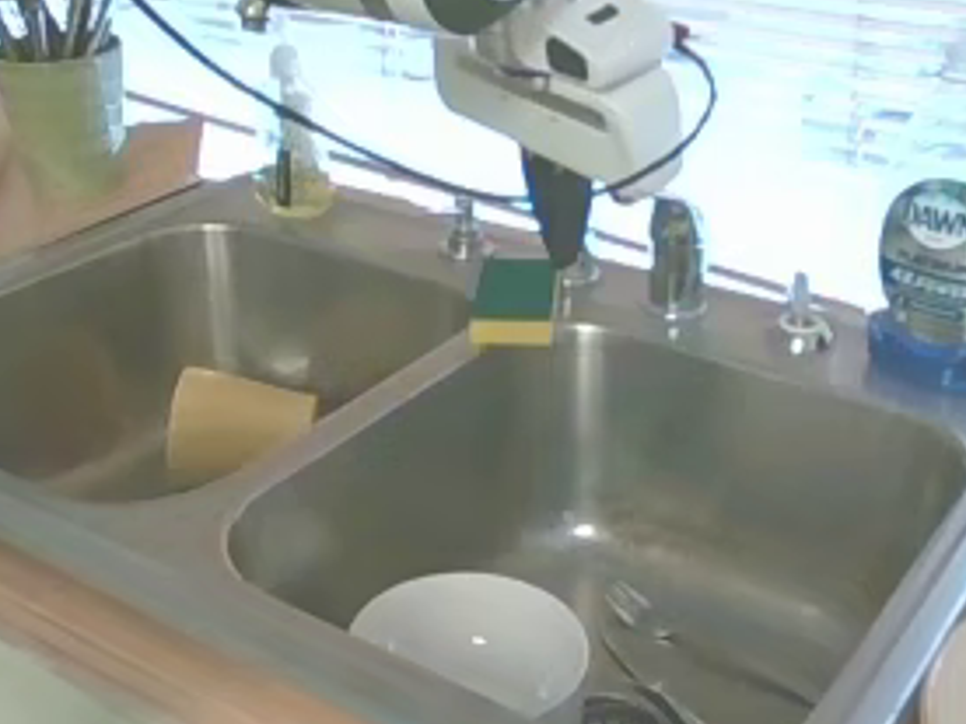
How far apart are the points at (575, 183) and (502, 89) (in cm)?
7.7
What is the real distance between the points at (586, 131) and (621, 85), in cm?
5.1
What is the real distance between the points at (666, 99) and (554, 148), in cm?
8.9
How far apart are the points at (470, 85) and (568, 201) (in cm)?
9.9
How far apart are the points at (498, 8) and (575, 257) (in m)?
0.265
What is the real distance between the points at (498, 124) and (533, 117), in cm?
4.2
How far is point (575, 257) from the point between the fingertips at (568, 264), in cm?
1.1
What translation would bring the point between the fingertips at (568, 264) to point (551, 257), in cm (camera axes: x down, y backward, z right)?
-0.5, 0.9, -1.2
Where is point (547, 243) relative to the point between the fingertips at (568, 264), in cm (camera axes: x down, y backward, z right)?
-1.4, 1.4, -1.5
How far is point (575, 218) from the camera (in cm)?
90.9
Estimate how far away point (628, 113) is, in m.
0.783
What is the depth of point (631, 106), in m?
0.784
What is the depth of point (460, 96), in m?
0.913
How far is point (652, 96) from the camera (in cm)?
79.2
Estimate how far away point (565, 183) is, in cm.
87.9
